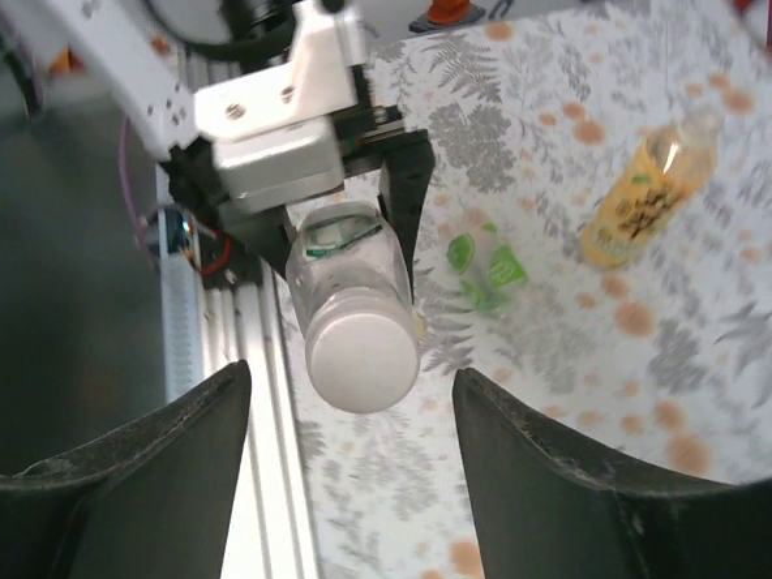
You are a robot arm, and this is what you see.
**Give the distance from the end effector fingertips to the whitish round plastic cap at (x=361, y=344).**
The distance separating the whitish round plastic cap at (x=361, y=344) from the fingertips is 2.3 cm.

